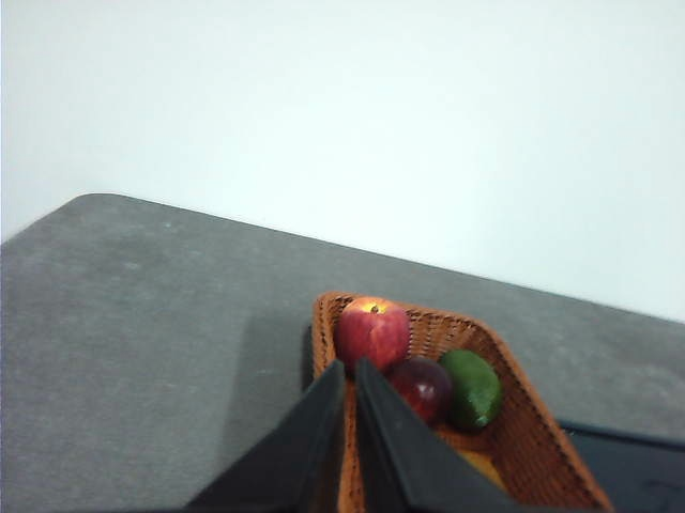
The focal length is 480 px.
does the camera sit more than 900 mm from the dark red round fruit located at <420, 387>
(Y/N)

N.

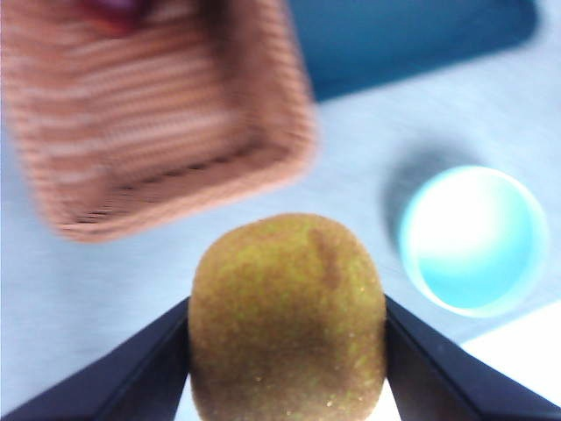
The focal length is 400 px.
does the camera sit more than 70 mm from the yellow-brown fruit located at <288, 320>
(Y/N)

Y.

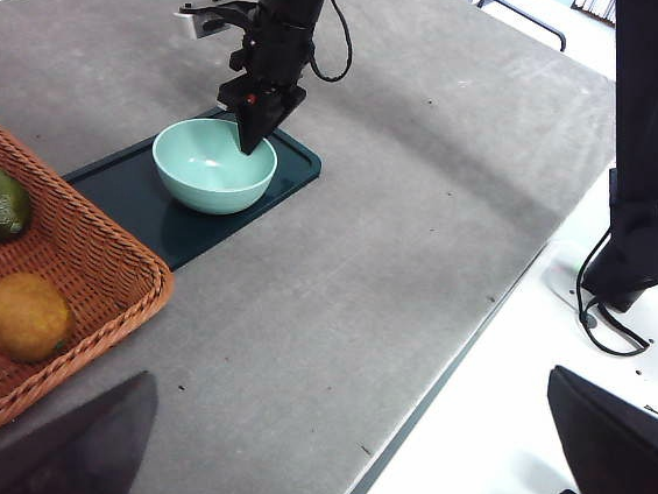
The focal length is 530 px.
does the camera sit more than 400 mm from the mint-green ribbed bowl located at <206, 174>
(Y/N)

Y.

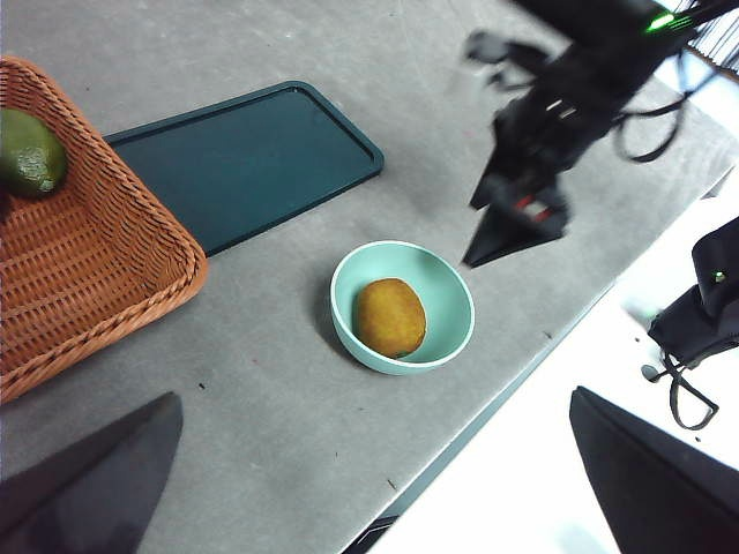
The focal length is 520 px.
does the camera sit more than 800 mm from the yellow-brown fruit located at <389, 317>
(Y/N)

N.

